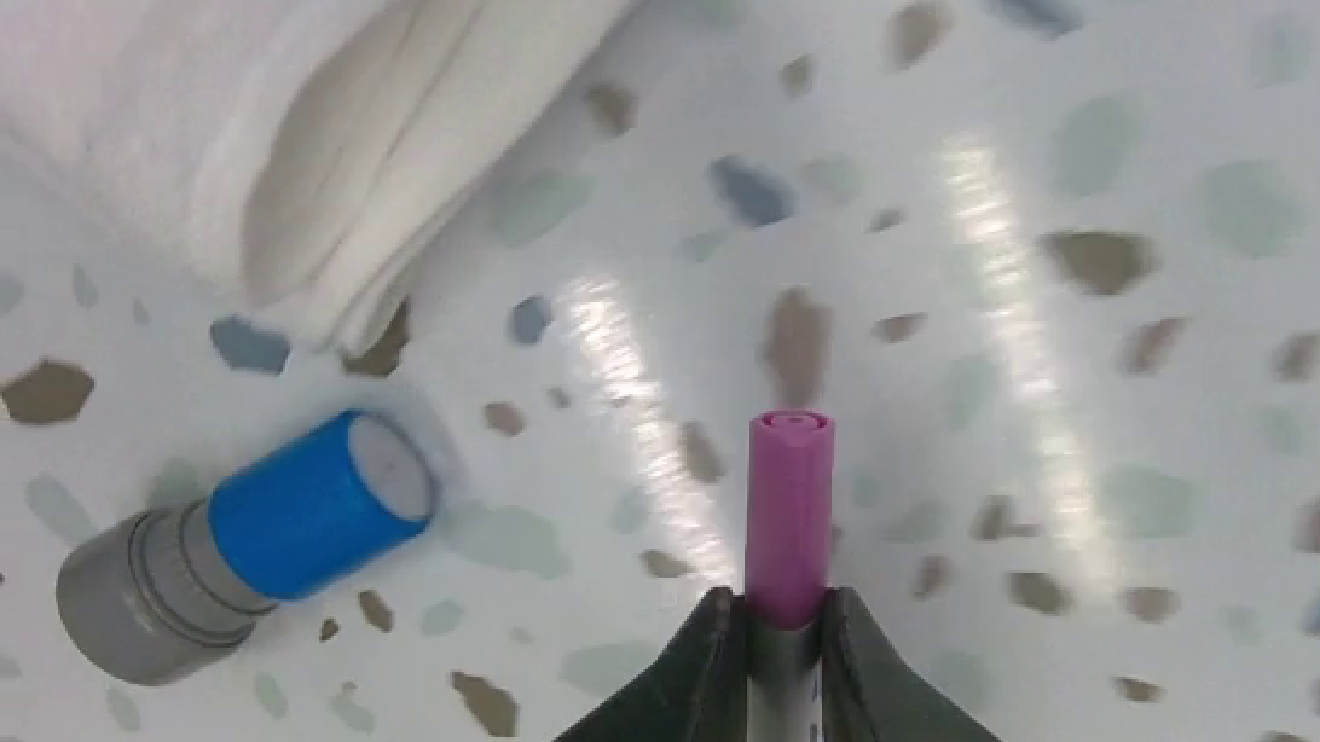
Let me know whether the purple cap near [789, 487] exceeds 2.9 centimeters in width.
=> no
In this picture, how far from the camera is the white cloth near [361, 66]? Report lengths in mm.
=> Estimated at 142 millimeters.
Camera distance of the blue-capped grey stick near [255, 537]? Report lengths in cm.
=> Estimated at 17.2 centimeters.
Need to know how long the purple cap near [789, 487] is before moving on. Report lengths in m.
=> Probably 0.032 meters.
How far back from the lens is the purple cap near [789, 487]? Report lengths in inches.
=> I'd say 5.3 inches.
